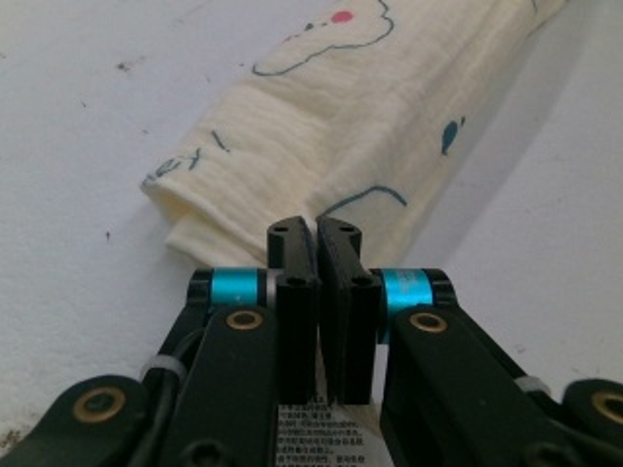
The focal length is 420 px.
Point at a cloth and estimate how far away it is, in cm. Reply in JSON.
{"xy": [324, 139], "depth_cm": 12.7}
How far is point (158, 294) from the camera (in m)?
0.127
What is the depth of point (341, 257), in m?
0.085
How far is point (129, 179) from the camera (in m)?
0.152
